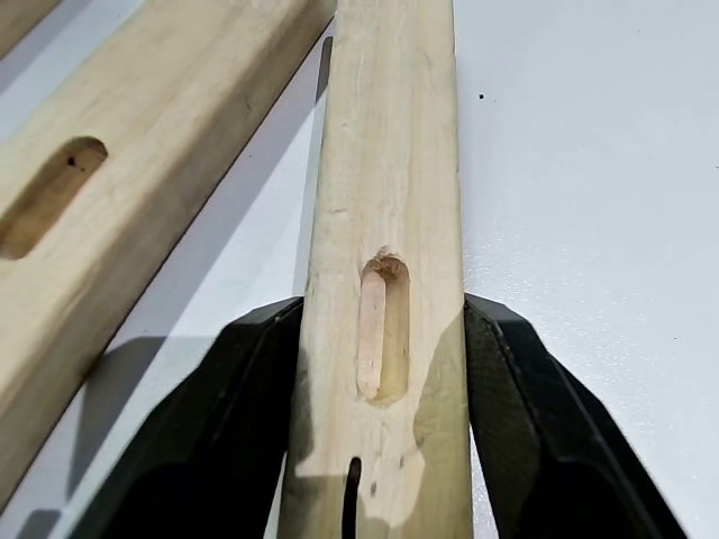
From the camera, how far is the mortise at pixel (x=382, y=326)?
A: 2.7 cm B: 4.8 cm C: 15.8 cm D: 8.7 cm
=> D
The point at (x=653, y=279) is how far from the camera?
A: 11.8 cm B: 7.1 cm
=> A
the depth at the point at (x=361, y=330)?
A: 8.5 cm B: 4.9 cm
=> A
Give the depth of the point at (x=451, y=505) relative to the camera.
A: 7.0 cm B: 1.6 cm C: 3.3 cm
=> A
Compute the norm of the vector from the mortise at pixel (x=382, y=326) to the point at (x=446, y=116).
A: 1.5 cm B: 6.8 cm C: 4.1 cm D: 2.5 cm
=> B
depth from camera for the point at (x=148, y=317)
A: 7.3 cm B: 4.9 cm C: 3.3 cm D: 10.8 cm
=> D
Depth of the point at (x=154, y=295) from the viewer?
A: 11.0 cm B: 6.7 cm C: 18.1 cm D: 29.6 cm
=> A
